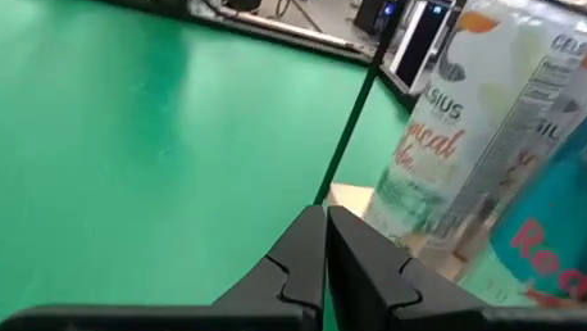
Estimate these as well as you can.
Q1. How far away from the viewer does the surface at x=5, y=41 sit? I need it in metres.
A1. 0.413 metres.

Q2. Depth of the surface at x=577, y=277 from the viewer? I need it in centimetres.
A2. 14.0 centimetres.

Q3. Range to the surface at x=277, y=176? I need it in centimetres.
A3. 36.9 centimetres.

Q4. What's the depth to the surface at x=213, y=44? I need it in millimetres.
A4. 601 millimetres.

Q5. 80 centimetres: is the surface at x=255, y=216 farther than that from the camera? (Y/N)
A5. N.

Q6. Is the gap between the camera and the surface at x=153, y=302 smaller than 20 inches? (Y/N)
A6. Y.

